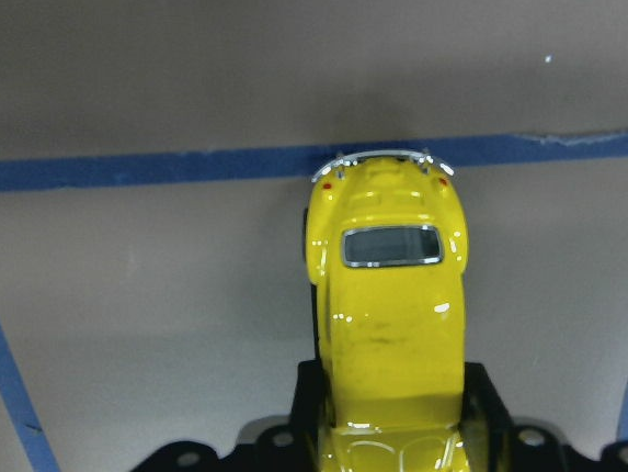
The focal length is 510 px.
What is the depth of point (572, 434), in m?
0.219
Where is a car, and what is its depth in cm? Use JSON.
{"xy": [387, 244], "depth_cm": 13.1}
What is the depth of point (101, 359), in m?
0.189
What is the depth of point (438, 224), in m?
0.133
